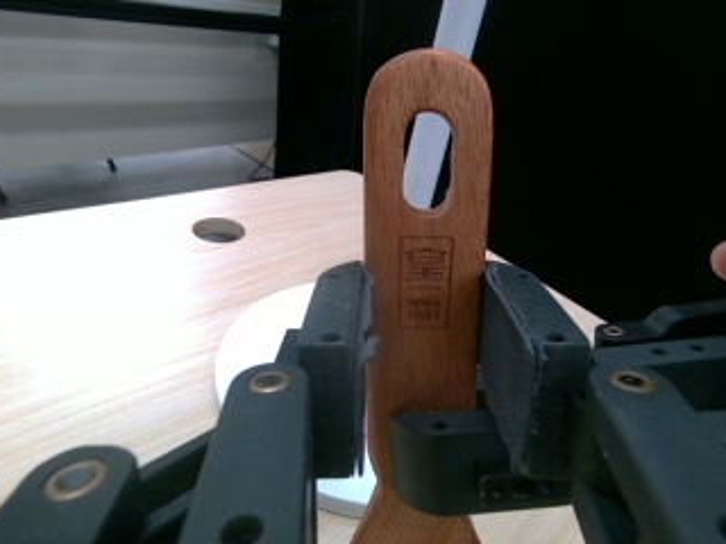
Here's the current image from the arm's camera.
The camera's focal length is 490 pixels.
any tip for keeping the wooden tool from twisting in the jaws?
Grip the flat handle squarely and firmly.
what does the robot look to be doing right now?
The gripper is holding a wooden utensil upright by its handle above a table.
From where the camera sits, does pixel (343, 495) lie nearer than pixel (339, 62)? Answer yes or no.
yes
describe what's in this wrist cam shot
A dark two-jaw gripper holds a brown wooden utensil over a light wood table, with a round white object behind it.
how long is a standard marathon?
A standard marathon is about 42.2 km long.
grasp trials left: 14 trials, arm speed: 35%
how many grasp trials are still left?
14 trials
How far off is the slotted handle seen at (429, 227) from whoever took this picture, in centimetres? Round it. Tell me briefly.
Maybe 9 cm.
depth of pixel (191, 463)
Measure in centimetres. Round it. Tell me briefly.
The depth is 7 cm.
